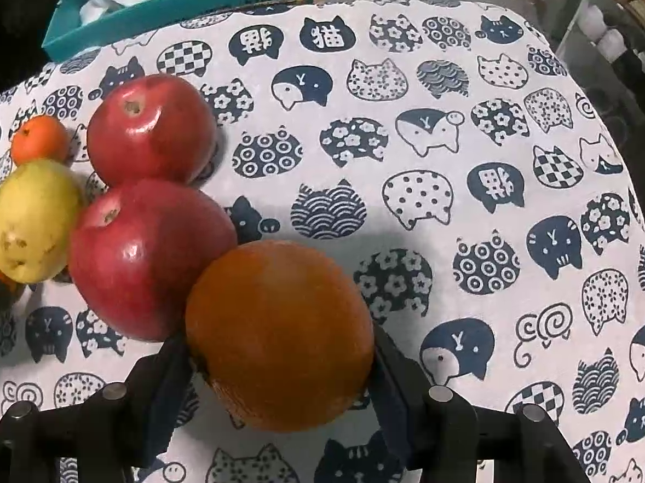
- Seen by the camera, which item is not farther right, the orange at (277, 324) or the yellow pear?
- The yellow pear
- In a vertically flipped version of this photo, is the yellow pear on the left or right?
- Left
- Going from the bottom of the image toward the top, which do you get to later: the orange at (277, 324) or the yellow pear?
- The yellow pear
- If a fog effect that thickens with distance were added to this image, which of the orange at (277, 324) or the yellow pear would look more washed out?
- The yellow pear
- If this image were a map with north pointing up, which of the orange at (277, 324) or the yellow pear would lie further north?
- The yellow pear
